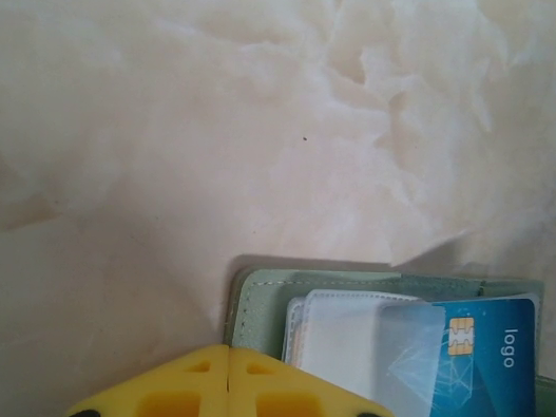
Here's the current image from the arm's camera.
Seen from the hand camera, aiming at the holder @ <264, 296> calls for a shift up.
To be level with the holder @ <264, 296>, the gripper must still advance 1.0 centimetres.
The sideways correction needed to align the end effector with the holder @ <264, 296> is 0.8 centimetres to the right.
